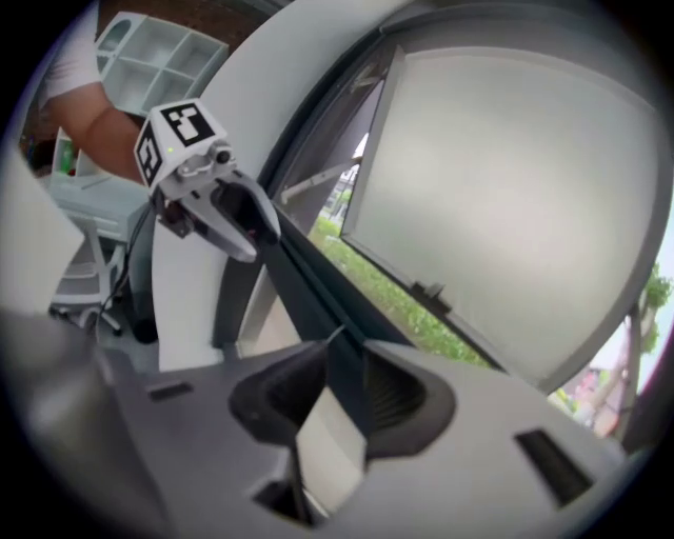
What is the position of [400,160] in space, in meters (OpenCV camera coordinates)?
(0.185, -0.321, 0.415)

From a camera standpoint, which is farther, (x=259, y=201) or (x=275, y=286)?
(x=275, y=286)

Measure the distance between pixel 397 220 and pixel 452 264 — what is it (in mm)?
204

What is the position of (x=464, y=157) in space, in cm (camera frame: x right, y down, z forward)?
(30.2, -26.2, 27.9)

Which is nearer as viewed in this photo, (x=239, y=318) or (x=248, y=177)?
(x=248, y=177)

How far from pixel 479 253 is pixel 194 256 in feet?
2.583

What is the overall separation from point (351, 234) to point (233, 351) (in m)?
0.774

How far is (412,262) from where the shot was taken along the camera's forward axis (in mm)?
427

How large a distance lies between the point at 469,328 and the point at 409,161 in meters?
0.479

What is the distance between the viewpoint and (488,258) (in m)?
0.276

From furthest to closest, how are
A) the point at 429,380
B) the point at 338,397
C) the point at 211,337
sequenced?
the point at 211,337 → the point at 338,397 → the point at 429,380

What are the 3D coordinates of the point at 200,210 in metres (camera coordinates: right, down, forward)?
(-0.137, -0.054, 0.121)

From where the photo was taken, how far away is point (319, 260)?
0.211 metres

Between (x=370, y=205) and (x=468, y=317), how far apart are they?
454mm

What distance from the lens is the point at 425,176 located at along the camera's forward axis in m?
0.367

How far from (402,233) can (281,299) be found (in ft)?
1.224

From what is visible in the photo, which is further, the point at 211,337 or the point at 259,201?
the point at 211,337

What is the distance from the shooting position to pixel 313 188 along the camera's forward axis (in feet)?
1.636

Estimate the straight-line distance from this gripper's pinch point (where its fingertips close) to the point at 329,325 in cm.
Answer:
6.8

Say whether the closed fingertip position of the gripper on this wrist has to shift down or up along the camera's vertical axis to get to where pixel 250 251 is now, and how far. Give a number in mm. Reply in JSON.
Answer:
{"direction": "up", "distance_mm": 68}

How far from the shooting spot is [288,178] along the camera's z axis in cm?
38.6

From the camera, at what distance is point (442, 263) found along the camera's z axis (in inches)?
14.17

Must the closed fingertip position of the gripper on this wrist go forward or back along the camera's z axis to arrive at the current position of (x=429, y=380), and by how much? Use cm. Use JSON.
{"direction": "back", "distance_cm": 5.4}

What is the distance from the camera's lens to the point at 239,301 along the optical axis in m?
0.565

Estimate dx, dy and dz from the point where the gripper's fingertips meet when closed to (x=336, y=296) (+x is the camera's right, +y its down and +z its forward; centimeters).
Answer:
(0.3, -1.8, 7.3)

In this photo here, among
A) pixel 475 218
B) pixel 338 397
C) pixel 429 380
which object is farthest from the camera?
pixel 475 218

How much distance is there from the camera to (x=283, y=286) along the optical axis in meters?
0.267
